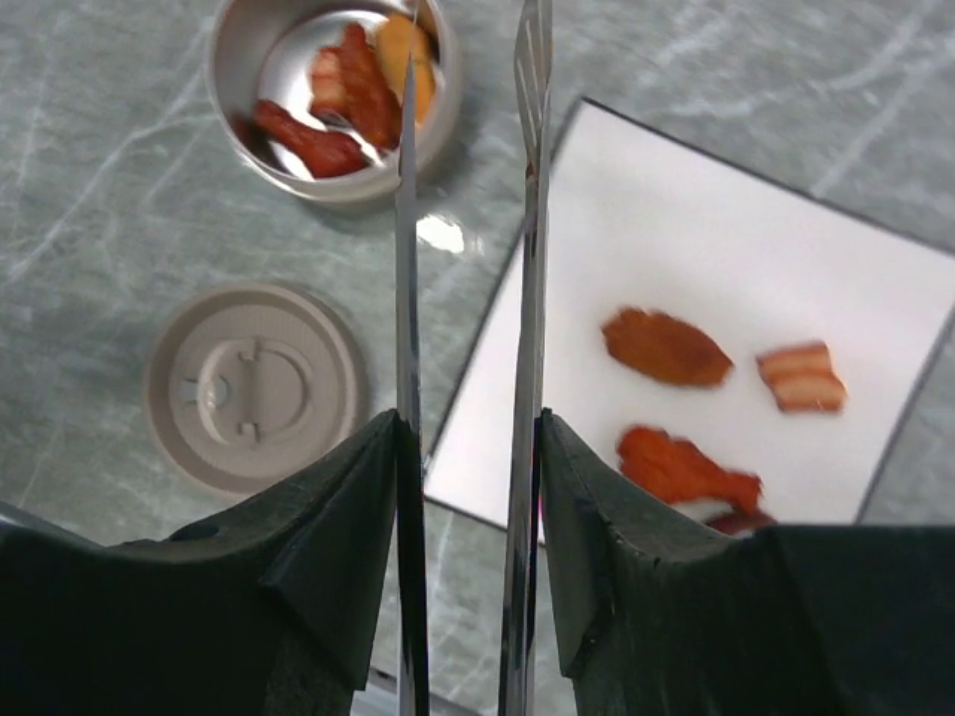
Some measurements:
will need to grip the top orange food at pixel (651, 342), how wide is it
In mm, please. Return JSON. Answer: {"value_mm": 30}
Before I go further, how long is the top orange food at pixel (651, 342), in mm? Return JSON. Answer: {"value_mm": 63}
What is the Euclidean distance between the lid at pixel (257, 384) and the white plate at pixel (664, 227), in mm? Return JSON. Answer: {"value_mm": 223}
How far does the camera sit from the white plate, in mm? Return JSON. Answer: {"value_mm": 294}
